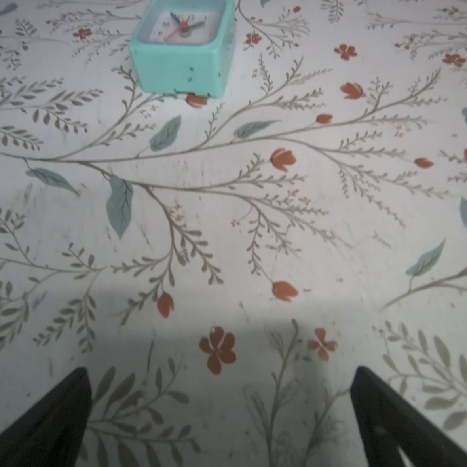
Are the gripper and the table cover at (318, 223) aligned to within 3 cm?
no
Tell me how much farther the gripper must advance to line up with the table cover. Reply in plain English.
Still 6.5 cm.
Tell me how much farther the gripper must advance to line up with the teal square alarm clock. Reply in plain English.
Around 14.3 cm forward.
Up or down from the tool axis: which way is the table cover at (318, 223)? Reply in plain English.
The gripper should go up.
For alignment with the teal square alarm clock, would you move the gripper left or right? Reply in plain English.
left
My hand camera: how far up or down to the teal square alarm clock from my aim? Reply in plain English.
Move 11.4 cm up.
